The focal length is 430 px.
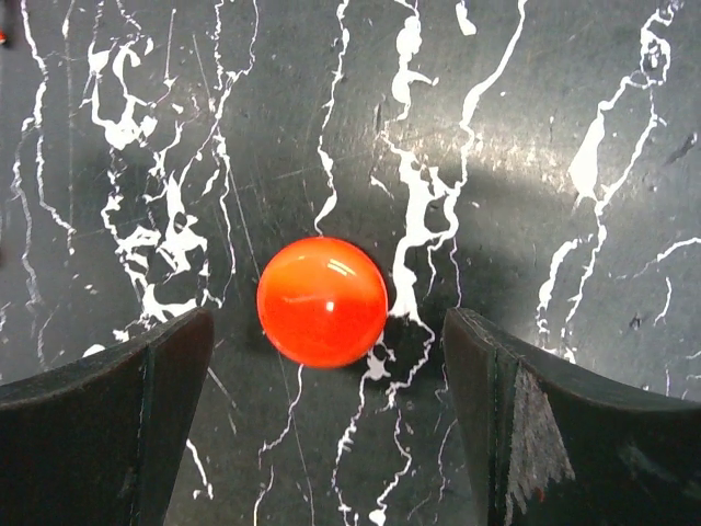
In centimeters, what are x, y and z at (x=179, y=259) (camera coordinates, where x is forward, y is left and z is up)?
(18.5, 7.4, 0.3)

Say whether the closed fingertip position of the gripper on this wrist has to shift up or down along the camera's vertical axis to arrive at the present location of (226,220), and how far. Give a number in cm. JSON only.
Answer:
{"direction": "up", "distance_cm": 3.6}

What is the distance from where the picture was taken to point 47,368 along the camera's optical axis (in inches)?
8.28

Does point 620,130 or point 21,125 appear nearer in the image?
point 620,130

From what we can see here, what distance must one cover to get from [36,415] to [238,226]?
4.78 inches

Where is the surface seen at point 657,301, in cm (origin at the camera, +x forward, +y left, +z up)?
(15.0, -10.8, -1.2)

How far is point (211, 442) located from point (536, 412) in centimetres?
16.3

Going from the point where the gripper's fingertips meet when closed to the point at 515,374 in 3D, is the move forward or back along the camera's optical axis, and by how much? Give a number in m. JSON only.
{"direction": "back", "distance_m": 0.059}

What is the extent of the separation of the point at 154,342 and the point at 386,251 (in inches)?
3.56

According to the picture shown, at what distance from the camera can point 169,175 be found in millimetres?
179

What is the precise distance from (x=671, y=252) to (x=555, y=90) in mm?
69

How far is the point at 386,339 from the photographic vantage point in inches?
6.79

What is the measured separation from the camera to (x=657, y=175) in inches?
5.65

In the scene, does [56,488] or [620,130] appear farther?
[620,130]

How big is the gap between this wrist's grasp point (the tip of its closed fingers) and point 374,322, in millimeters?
17

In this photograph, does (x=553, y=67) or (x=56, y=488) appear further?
(x=553, y=67)

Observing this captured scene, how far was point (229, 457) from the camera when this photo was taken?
19.8 cm

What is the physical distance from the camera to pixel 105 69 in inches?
6.96

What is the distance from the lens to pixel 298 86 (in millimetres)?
162

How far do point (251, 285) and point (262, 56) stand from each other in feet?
0.295

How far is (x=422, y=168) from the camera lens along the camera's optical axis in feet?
0.520

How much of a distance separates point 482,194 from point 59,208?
7.21 inches

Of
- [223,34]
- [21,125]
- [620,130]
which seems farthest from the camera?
[21,125]

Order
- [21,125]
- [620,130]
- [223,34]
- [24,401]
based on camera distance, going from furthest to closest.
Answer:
1. [21,125]
2. [223,34]
3. [620,130]
4. [24,401]

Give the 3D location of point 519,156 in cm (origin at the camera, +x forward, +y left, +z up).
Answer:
(15.1, -5.9, 3.9)

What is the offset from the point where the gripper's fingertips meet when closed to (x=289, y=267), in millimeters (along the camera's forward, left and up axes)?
(7, 14, 16)

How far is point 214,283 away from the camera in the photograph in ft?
0.602
